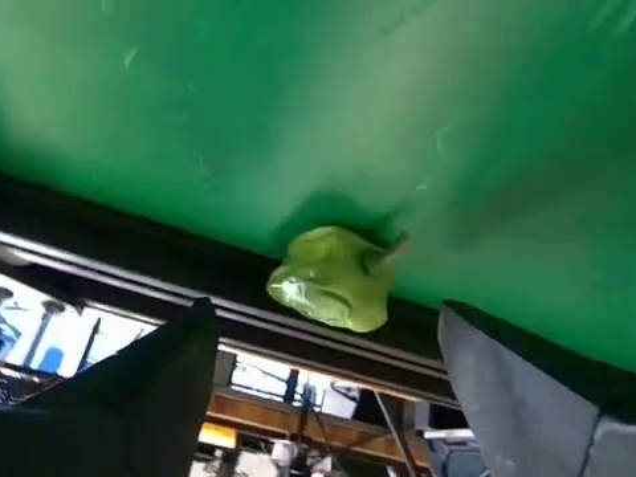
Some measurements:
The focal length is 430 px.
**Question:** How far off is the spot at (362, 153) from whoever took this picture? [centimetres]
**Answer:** About 9 cm from the camera.

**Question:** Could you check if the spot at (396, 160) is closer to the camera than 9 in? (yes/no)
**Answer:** Yes.

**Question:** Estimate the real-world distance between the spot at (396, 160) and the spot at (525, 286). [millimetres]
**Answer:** 67 mm or so.

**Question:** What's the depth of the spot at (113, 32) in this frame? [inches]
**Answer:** 3 in from the camera.

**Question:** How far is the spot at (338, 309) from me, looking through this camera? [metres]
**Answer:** The camera is 0.11 m from the spot at (338, 309).

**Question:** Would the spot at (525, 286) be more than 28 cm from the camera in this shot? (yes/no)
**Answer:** No.

